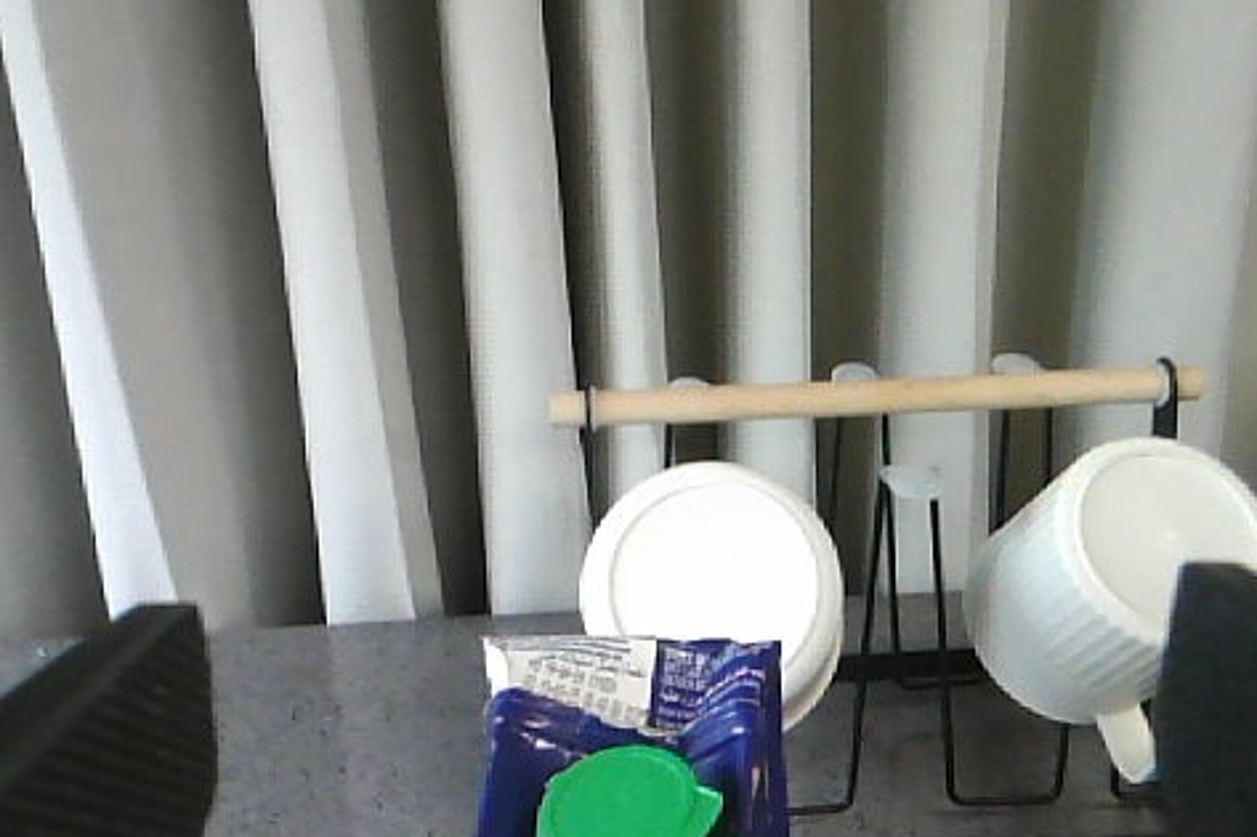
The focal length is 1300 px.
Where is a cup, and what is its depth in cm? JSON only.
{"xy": [1072, 580], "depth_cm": 41.7}
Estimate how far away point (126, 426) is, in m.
0.609
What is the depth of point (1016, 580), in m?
0.454
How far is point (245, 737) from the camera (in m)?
0.572
